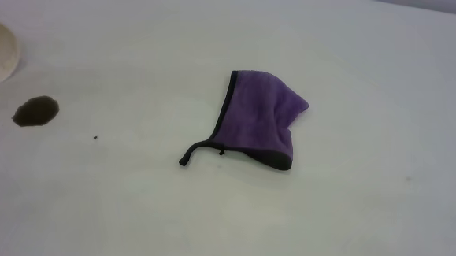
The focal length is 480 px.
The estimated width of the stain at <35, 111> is 5.1 centimeters.
